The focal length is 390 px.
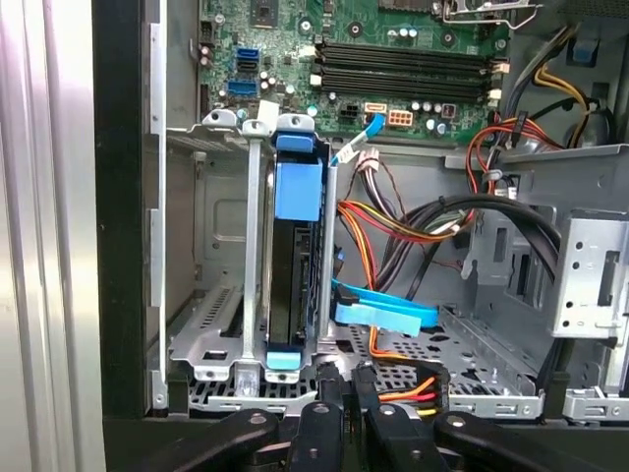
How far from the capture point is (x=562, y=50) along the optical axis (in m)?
0.33

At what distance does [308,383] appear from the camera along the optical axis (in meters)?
0.20

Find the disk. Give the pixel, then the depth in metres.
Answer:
(287, 285), 0.197 metres

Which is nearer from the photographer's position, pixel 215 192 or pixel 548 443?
pixel 548 443

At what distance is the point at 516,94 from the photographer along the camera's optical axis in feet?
1.03

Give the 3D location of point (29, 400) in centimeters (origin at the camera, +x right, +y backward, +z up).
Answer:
(-26.7, -36.1, -15.0)

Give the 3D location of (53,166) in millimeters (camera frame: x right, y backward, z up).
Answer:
(-224, -331, 64)

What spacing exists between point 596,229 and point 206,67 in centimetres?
28.6

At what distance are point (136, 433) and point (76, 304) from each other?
0.22 m

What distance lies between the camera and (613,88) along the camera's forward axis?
33.8 cm

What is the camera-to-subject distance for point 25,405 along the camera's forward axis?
1.184ft

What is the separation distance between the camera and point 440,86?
315 millimetres

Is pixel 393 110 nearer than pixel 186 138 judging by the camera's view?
No

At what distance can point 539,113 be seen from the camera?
13.22 inches

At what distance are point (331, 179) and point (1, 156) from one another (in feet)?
1.01

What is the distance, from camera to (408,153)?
0.34 metres

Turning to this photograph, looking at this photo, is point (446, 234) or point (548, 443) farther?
point (446, 234)

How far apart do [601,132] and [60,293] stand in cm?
50.2
